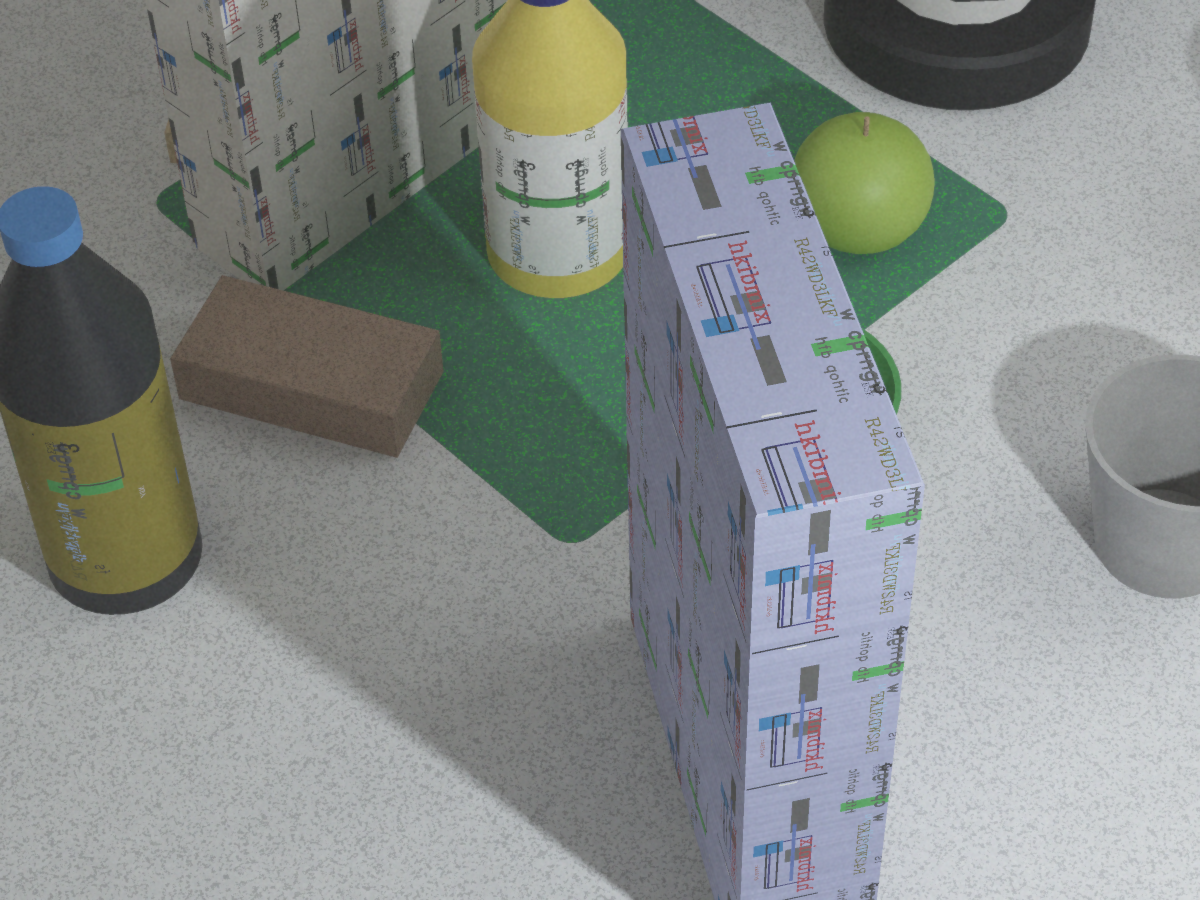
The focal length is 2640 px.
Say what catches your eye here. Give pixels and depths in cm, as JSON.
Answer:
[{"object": "box", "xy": [761, 511], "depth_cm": 80.0}]

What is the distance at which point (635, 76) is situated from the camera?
1348mm

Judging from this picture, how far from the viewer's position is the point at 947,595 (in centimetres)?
113.2

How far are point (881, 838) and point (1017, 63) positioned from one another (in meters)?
0.487

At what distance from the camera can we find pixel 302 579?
114.5cm

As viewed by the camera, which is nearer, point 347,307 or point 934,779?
point 934,779

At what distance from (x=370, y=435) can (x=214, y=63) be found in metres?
0.177

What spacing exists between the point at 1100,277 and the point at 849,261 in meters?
0.119

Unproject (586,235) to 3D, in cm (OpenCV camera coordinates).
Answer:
(-0.6, -9.9, 122.1)

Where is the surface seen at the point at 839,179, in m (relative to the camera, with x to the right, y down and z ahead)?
(0.111, -0.125, 1.219)

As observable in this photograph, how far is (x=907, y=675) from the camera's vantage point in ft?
3.627

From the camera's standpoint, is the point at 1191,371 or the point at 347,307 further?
the point at 347,307

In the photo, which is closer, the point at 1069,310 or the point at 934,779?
the point at 934,779

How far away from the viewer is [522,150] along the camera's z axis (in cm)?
117.9

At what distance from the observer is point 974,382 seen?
121.0 centimetres

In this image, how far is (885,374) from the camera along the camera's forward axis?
1181mm

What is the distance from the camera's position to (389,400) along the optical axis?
1170 millimetres

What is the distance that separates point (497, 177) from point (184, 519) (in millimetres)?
217
